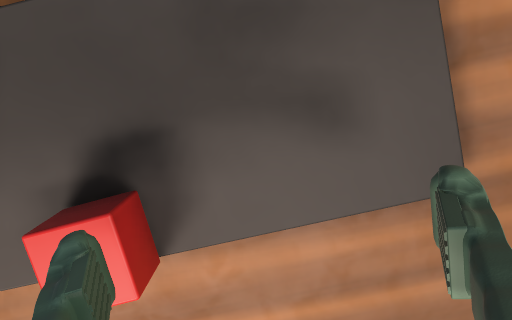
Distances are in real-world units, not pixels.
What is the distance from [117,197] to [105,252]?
4.3cm

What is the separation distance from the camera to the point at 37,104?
0.270m

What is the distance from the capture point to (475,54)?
0.923 ft

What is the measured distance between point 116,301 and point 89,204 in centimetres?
6.4

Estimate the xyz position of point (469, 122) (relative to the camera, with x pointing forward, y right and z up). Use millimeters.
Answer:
(289, 138, 24)

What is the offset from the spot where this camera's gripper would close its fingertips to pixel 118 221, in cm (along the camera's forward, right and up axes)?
(6.2, -7.6, -0.3)

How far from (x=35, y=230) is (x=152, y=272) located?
6.9cm

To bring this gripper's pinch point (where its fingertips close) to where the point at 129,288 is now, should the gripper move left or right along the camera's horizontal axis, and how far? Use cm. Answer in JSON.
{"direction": "left", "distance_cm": 7.0}

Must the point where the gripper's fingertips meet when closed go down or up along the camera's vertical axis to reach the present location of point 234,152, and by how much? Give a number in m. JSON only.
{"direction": "up", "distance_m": 0.034}

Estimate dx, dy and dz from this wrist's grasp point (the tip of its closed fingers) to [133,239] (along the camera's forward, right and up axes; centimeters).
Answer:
(7.5, -7.2, -1.5)

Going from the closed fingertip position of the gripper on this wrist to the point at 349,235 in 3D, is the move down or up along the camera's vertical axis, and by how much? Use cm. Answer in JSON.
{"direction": "down", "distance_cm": 2.2}

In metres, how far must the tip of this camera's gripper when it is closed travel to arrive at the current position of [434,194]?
0.064

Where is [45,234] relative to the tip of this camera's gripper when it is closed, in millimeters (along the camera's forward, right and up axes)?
(57, -112, -9)

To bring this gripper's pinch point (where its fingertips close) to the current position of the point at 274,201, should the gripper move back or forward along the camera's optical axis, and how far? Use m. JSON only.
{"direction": "forward", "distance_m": 0.103}

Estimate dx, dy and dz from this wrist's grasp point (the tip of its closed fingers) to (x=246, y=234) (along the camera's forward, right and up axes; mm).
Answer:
(107, -10, -18)

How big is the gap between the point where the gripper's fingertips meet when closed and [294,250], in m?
0.139

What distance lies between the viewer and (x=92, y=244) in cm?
16.6

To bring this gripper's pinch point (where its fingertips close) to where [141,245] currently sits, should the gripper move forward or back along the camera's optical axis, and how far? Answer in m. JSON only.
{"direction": "forward", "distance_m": 0.085}

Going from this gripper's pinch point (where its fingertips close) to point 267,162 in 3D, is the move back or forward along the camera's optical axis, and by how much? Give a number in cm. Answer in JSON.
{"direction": "forward", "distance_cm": 9.9}

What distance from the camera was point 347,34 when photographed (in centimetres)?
25.8
